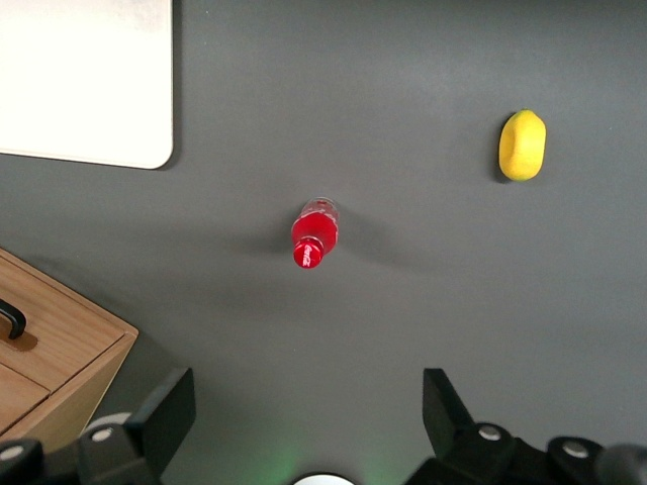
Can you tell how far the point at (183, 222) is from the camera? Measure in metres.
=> 0.56 m
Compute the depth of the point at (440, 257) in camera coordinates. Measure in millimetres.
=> 555 mm
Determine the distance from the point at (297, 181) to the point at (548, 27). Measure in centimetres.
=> 36 cm
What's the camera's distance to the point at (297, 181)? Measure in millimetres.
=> 537 mm
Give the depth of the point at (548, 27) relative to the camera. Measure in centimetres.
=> 47 cm
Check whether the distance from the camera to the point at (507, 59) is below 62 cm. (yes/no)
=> Yes
